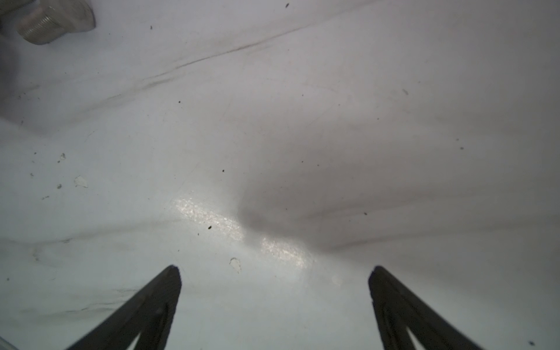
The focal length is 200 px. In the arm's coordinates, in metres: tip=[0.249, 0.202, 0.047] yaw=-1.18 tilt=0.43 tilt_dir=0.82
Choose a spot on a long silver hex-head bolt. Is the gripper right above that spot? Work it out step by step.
Long silver hex-head bolt: pixel (59, 17)
Where the gripper would land: (281, 243)
Error right in the picture ≈ -0.138 m
Error up in the picture ≈ 0.135 m
Picture right, in the arm's axes = (cos(yaw), sin(yaw)) = (cos(-1.18), sin(-1.18)) = (0.381, -0.925)
Picture up, in the arm's axes = (-sin(yaw), cos(yaw)) = (0.925, 0.381)
Move = error right × picture right + error up × picture up = -0.138 × (0.381, -0.925) + 0.135 × (0.925, 0.381) = (0.072, 0.179) m
Goal = tip + move = (0.249, 0.202) + (0.072, 0.179) = (0.321, 0.381) m
Distance to move = √(0.072² + 0.179²) = 0.193 m
Lined up (within 0.02 m)? 0.193 ≥ 0.02, so no
